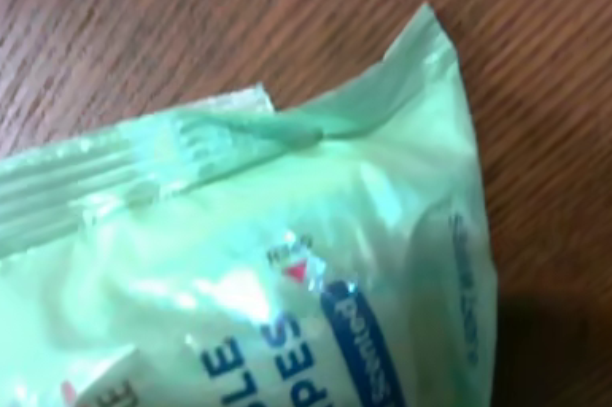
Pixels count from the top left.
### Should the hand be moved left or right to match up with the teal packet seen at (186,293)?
left

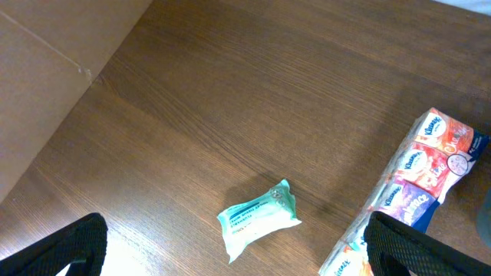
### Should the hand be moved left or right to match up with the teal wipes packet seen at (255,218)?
right

